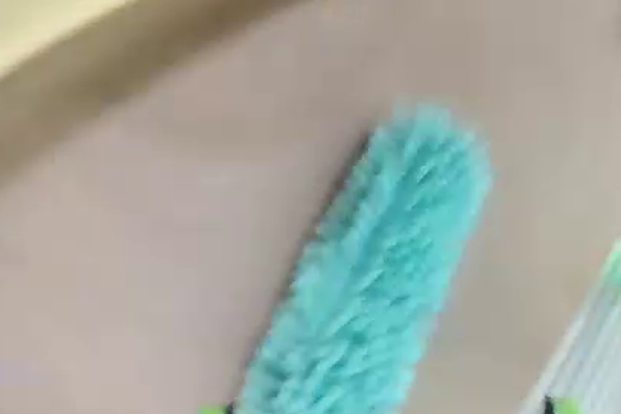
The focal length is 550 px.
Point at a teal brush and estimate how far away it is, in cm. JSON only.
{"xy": [329, 373], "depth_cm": 37.3}
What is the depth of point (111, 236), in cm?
33.1
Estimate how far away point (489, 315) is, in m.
0.503
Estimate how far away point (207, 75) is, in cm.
38.7
